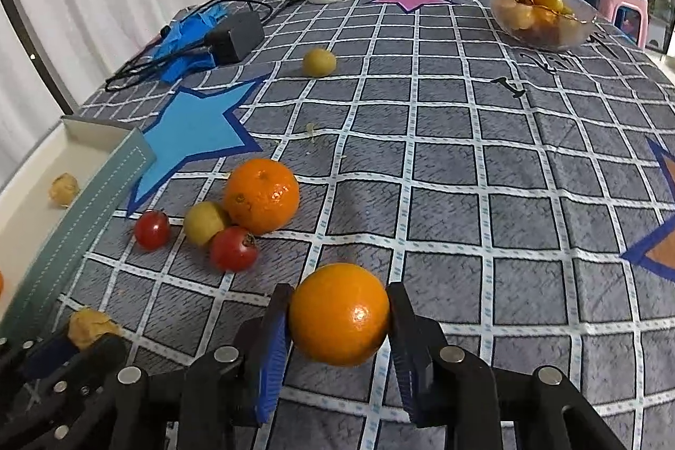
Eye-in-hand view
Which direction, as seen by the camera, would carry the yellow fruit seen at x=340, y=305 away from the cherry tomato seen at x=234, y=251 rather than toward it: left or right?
Right
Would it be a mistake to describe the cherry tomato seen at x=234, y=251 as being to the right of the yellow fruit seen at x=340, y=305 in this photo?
Yes
